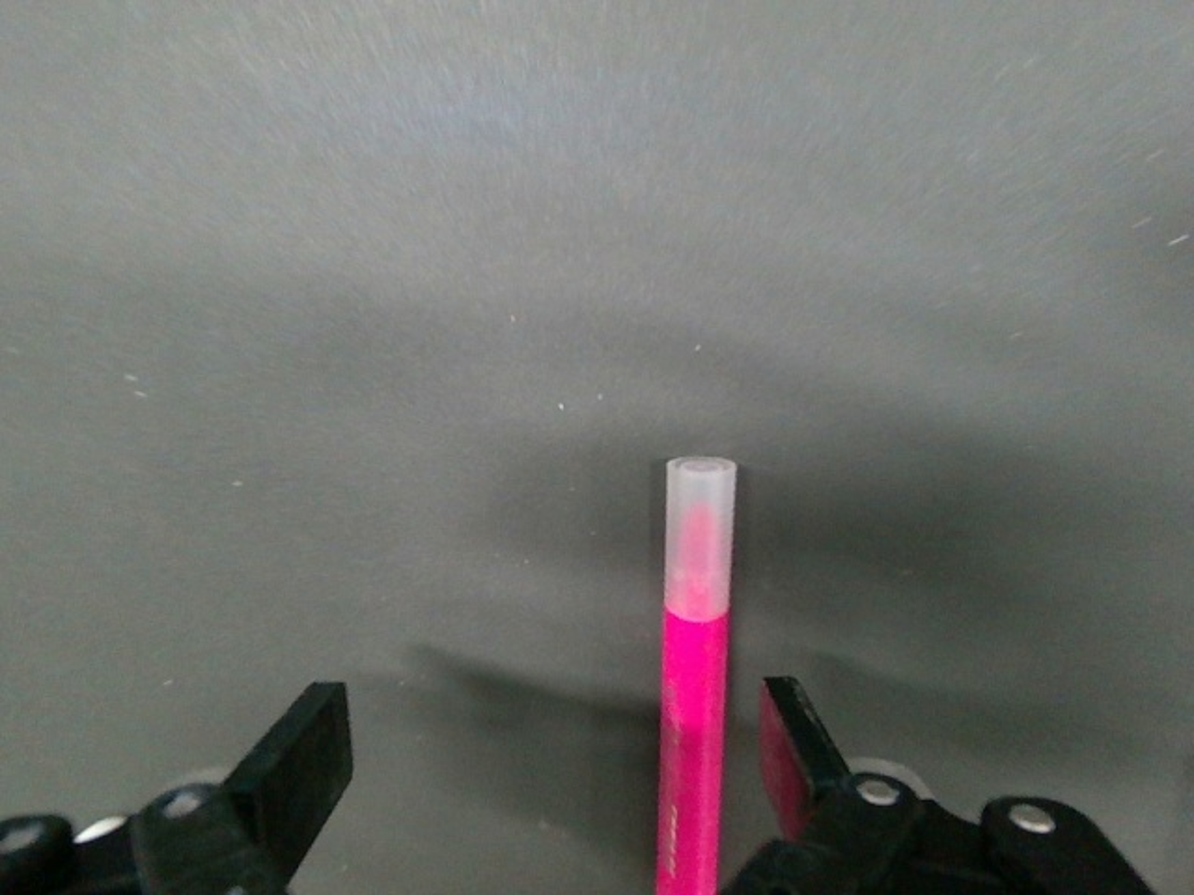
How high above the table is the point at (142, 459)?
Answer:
0.000 meters.
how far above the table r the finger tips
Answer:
0.018 meters.
